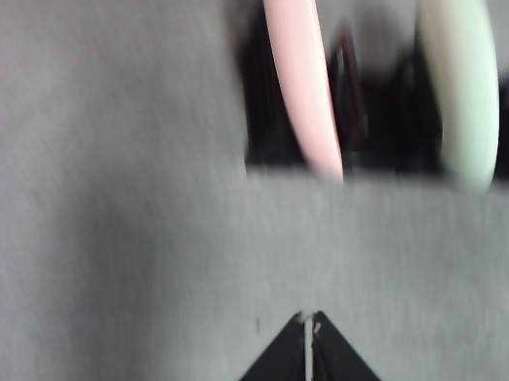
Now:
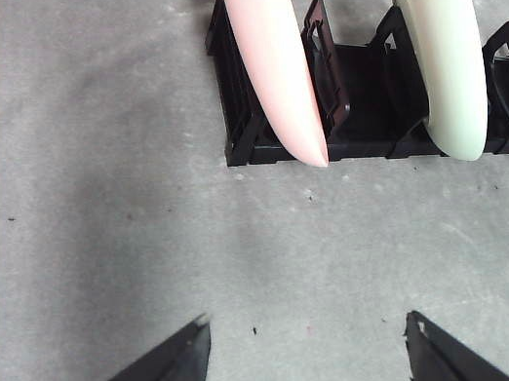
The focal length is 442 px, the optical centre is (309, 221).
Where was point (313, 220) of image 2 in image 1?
[323, 227]
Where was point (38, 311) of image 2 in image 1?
[55, 291]
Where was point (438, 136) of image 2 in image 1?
[448, 155]
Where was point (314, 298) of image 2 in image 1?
[319, 302]
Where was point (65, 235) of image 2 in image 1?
[87, 221]
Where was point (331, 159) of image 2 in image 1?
[344, 171]
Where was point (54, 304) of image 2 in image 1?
[71, 286]
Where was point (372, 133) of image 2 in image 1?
[385, 149]
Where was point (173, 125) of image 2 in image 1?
[196, 126]
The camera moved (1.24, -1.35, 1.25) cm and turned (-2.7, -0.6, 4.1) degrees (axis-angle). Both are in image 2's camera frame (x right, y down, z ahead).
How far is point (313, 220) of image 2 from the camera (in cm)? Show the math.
Match in image 1: (323, 227)
Lens distortion: small
Corrected for the turn = (323, 227) rotated by (2.7, 0.6, -4.1) degrees = (327, 205)
Disparity in y = 205 - 220 = -15 px
Pixels from centre = 205 - 221 = -16 px
Depth = (focal length * move down - pixels from centre * move ahead) / disparity = (442 * (-1.35) - (-16) * 1.25) / (-15) = (-596.7 - (-20)) / (-15) = -576.7 / (-15) = 38.4 cm
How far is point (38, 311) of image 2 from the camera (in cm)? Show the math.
Match in image 1: (55, 291)
Lens distortion: small
Corrected for the turn = (55, 291) rotated by (2.7, 0.6, -4.1) degrees = (68, 287)
Disparity in x = 68 - 38 = 30 px
Pixels from centre = 68 - 309 = -241 px
Depth = (focal length * move right - pixels from centre * move ahead) / disparity = (442 * 1.24 - (-241) * 1.25) / 30 = (548.08 - (-301.25)) / 30 = 849.33 / 30 = 28.3 cm
